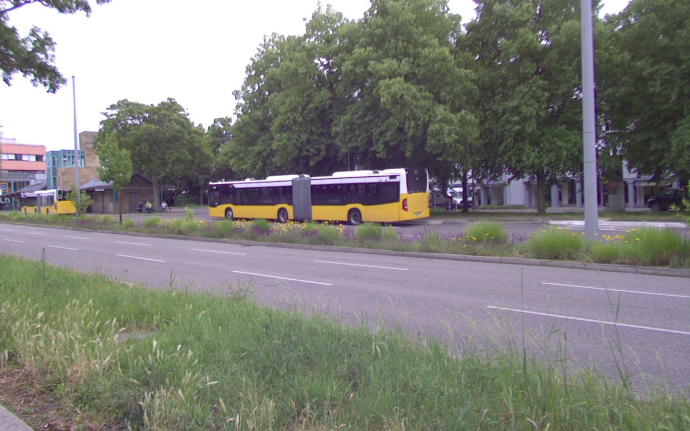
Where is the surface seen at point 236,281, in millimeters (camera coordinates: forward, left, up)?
(9818, 2207, -1303)

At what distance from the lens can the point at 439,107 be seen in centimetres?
2817

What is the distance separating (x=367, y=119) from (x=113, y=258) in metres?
18.7

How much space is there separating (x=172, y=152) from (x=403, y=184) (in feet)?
113

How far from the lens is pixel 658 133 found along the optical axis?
29.4 m

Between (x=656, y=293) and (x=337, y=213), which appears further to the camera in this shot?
(x=337, y=213)

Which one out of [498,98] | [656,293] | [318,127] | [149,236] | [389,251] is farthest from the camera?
[318,127]

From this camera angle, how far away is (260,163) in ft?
126

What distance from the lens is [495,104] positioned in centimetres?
3016

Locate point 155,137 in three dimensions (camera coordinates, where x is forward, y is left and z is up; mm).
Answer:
(50836, 20356, 8159)

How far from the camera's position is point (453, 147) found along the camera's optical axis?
89.7 ft

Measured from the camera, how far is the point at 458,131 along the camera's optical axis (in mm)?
27153

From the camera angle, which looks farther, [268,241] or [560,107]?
[560,107]

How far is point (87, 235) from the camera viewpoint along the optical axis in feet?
89.6

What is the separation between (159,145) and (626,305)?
56.1 m

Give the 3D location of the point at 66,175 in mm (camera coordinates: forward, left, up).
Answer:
(66579, 39952, 5499)

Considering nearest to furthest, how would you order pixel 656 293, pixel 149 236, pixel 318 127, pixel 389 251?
pixel 656 293 → pixel 389 251 → pixel 149 236 → pixel 318 127

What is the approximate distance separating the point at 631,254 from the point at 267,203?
23.9 m

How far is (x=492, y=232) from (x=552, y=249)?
204 centimetres

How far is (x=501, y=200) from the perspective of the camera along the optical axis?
6336cm

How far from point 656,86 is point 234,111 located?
27.9 m

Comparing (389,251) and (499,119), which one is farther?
(499,119)

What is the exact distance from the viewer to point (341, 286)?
9.37 m
